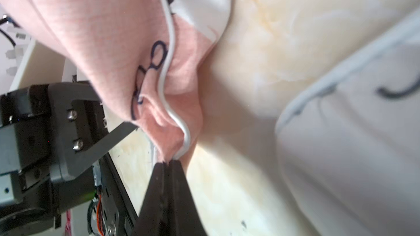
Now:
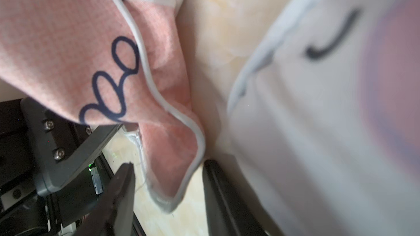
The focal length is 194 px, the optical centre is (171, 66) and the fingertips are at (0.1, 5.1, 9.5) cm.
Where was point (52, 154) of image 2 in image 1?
[72, 143]
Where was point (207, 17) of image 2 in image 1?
[258, 41]
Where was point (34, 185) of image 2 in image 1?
[48, 169]
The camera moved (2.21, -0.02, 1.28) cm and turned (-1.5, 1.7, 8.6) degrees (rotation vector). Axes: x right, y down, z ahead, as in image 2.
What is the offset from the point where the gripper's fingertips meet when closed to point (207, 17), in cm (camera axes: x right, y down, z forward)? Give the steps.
Same point in image 1: (258, 41)
Lens distortion: small
Corrected for the turn = (258, 41) rotated by (1.5, -1.7, -8.6) degrees = (247, 24)
Disparity in x = 247 - 207 = 40 px
Pixels from centre = 247 - 171 = 76 px
Depth = (focal length * move right - pixels from centre * move ahead) / disparity = (194 * 2.21 - 76 * 1.28) / 40 = (428.74 - 97.28) / 40 = 331.46 / 40 = 8.3 cm
Right of the camera = (x - centre x) * depth / focal length = (207 - 171) * 8.3 / 194 = 1.5 cm
Down from the camera = (y - centre y) * depth / focal length = (17 - 66) * 8.3 / 194 = -2.1 cm
From the fingertips = (right, down, depth) - fingertips = (1.5, -2.1, 8.3) - (0.1, 5.1, 9.5) = (1.4, -7.2, -1.2) cm
Would the fingertips close on that exact spot? no
